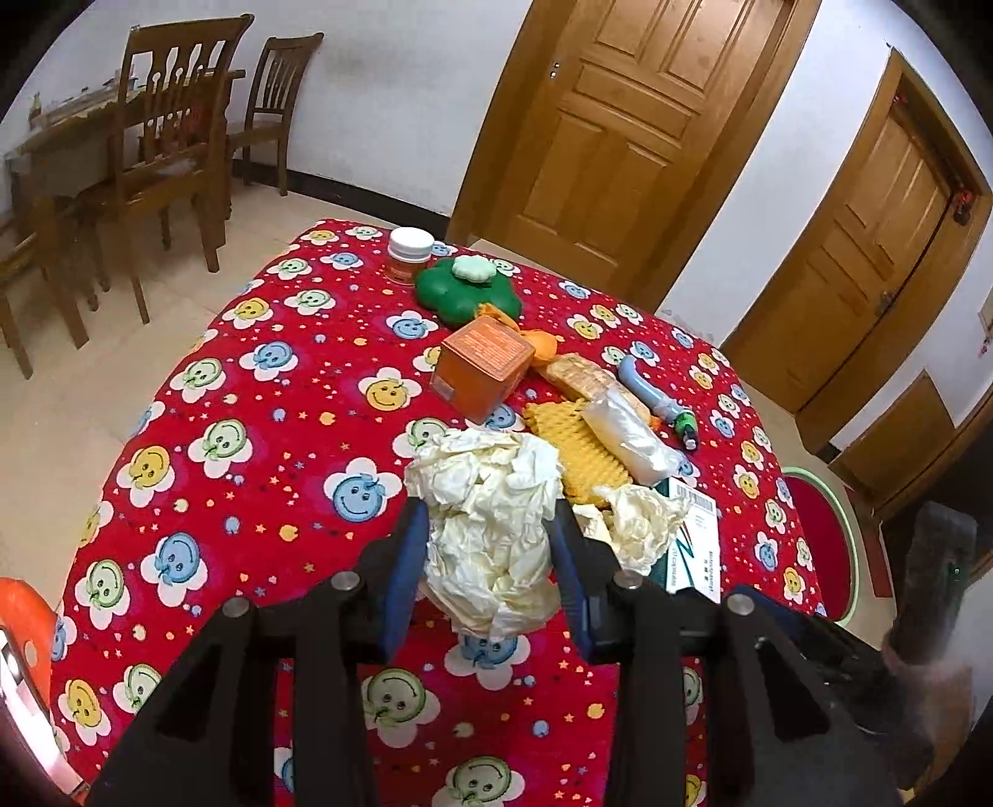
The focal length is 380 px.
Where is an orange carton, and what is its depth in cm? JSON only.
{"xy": [484, 360], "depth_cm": 22.3}
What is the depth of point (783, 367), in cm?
163.9
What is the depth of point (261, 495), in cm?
16.8
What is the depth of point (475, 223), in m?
1.613
